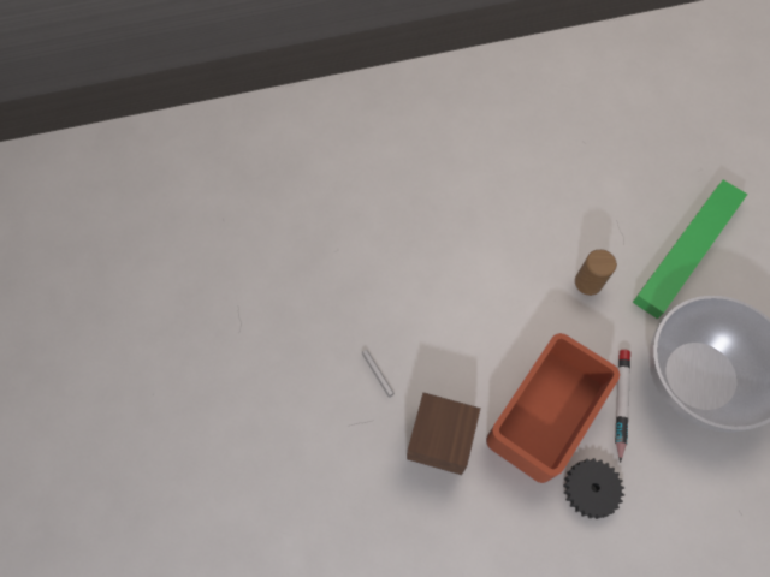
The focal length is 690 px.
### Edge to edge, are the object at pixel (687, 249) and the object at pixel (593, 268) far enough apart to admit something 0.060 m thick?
No.

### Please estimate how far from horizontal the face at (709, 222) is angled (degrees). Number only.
0

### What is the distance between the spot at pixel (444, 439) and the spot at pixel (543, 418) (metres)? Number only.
0.101

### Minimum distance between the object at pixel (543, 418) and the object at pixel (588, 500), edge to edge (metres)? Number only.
0.008

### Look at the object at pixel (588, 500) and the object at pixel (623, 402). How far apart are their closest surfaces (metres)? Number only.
0.009

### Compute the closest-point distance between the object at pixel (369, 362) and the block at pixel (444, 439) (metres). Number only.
0.025

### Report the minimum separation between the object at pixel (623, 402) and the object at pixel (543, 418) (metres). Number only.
0.010

